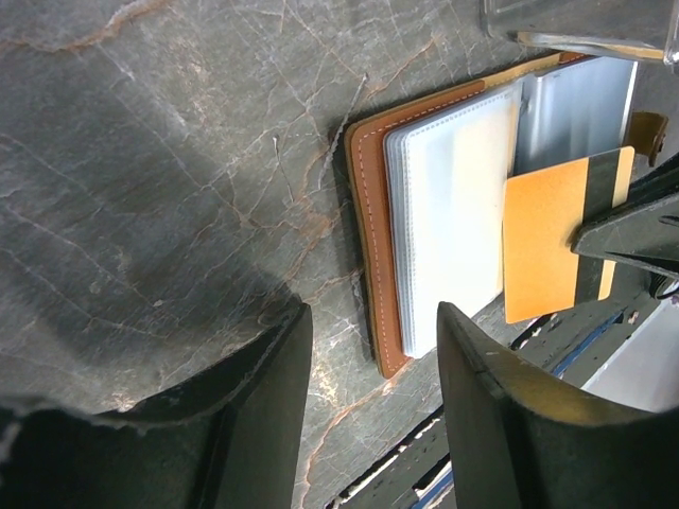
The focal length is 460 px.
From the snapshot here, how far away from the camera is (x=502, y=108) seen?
0.15 m

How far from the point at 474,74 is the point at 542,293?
107 mm

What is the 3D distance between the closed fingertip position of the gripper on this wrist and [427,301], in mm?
30

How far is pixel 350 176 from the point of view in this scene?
0.448ft

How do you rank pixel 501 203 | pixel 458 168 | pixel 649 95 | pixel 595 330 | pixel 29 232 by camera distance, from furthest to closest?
pixel 595 330 > pixel 649 95 > pixel 501 203 > pixel 458 168 > pixel 29 232

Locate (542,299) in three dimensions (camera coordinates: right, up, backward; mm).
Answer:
(96, -21, -209)

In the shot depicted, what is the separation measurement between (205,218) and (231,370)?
4.5 cm

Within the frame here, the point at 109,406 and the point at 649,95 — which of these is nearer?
the point at 109,406

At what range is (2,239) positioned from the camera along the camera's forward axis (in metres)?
0.10

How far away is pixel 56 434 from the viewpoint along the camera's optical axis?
3.7cm

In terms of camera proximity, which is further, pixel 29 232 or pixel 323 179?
pixel 323 179

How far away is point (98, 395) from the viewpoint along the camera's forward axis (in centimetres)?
12.5

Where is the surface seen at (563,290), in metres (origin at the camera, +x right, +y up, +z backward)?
(0.106, -0.017, -0.207)

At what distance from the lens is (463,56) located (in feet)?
0.48

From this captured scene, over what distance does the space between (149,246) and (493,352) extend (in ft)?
0.28

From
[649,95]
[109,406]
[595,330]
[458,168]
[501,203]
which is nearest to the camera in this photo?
[109,406]

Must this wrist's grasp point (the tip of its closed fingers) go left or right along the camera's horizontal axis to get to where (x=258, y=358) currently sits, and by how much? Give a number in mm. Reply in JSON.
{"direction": "left", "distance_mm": 28}

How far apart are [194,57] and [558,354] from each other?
291mm

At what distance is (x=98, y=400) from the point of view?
0.410ft

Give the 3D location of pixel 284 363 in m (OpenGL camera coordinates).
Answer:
(-0.012, -0.024, -0.100)

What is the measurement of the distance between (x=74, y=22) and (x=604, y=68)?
0.589ft

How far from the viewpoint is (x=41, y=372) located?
114 millimetres

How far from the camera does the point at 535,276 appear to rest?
0.658ft

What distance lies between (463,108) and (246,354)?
9.9 centimetres

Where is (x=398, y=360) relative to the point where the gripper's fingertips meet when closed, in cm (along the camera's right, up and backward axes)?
(1.3, -2.4, -3.6)

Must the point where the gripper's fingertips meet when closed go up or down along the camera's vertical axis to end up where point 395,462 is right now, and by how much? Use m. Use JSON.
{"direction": "down", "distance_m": 0.087}
